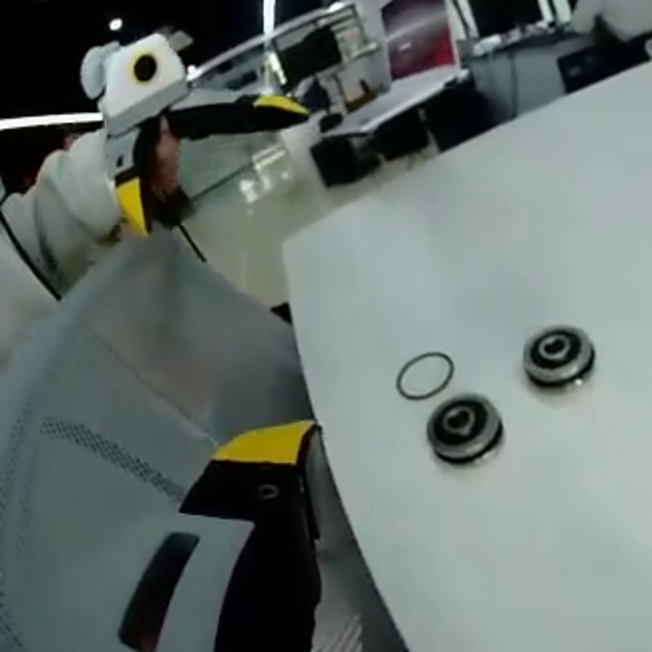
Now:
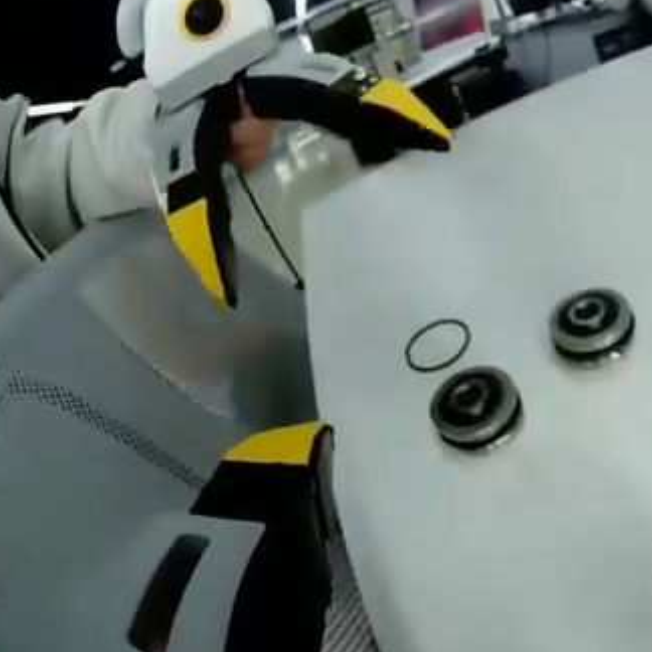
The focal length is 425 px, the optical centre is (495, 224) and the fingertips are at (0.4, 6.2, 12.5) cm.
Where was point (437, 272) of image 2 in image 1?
[416, 308]
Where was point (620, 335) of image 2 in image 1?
[583, 366]
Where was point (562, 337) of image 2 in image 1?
[534, 368]
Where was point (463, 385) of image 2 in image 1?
[453, 411]
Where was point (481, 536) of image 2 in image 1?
[477, 535]
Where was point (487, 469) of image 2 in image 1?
[479, 482]
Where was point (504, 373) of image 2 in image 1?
[486, 400]
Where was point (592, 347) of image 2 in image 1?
[560, 376]
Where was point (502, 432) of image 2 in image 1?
[488, 448]
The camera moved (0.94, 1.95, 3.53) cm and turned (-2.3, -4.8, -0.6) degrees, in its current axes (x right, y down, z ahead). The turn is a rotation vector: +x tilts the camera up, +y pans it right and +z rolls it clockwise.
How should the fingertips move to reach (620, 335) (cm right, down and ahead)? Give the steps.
Match in image 1: (583, 366)
Lens distortion: too large to triangulate
Depth by eye ≈ 18.8 cm
Right of the camera ≈ 5.8 cm
Down from the camera ≈ 5.2 cm
From the fingertips = (right, down, depth) - fingertips = (5.8, 5.2, 18.8) - (0.4, 6.2, 12.5) = (5.4, -1.0, 6.3) cm
Between the fingers? no
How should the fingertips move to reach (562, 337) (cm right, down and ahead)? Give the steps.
Match in image 1: (534, 368)
Lens distortion: too large to triangulate
Depth by eye ≈ 19.7 cm
Right of the camera ≈ 3.2 cm
Down from the camera ≈ 5.4 cm
From the fingertips = (right, down, depth) - fingertips = (3.2, 5.4, 19.7) - (0.4, 6.2, 12.5) = (2.8, -0.8, 7.2) cm
Between the fingers? no
